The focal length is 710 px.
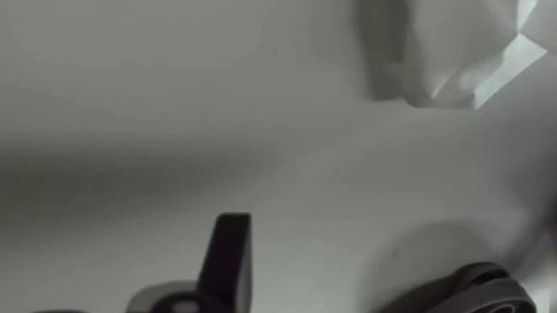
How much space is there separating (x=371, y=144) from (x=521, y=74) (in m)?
0.065

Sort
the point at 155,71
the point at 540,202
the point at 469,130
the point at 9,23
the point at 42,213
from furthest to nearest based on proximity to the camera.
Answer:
the point at 540,202 > the point at 469,130 > the point at 42,213 > the point at 155,71 > the point at 9,23

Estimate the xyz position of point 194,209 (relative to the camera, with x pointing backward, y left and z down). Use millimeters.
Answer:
(-280, 32, 21)

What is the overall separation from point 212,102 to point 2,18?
72 millimetres

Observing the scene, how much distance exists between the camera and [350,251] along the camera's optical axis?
0.320 meters

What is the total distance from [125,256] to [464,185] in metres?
0.147

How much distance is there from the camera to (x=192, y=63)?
238mm

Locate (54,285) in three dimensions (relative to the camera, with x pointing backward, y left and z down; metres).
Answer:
(-0.288, 0.089, 0.051)

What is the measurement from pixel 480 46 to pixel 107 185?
140 millimetres

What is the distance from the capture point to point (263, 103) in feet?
0.838

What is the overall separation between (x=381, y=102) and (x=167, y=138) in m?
0.081

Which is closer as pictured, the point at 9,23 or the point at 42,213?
the point at 9,23

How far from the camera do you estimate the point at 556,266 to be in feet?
1.181

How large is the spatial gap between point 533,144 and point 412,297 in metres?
0.100

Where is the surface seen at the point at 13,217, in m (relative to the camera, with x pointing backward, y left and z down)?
(-0.260, 0.095, 0.022)

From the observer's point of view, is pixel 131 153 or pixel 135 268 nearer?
pixel 131 153

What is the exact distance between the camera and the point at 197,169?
0.878 ft

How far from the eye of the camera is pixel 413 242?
327 millimetres

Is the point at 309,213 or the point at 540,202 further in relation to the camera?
the point at 540,202

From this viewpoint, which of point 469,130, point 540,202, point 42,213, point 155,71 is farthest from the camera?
point 540,202

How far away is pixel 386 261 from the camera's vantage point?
330mm

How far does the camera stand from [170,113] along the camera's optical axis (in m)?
0.248

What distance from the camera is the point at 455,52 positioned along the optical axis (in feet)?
0.763
